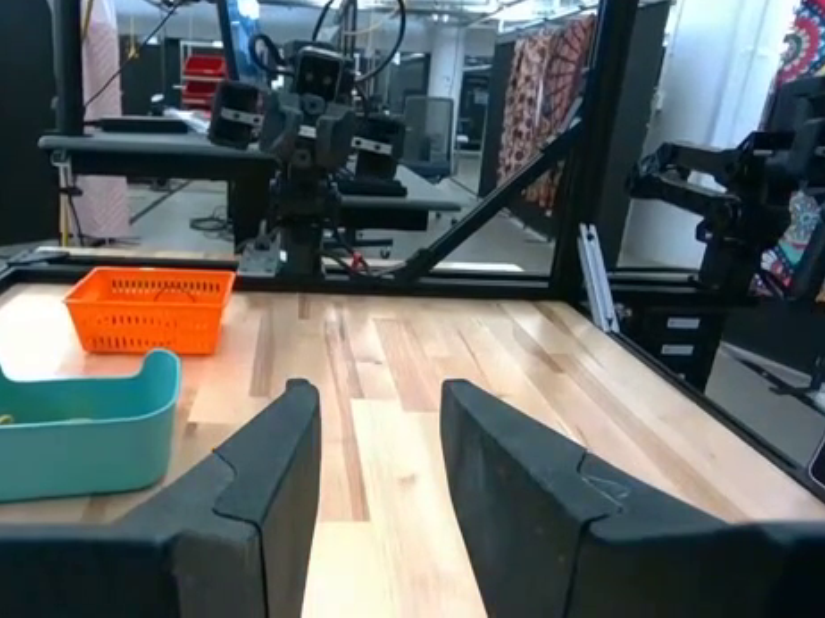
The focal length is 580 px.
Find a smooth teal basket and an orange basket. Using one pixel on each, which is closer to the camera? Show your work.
Smooth teal basket: pixel (29, 440), depth ≈ 32.4 cm
Orange basket: pixel (143, 308), depth ≈ 53.7 cm
Depths: 32.4 < 53.7
Answer: smooth teal basket
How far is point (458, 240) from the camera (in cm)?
74.9
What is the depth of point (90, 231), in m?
3.80
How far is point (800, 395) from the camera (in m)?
2.56
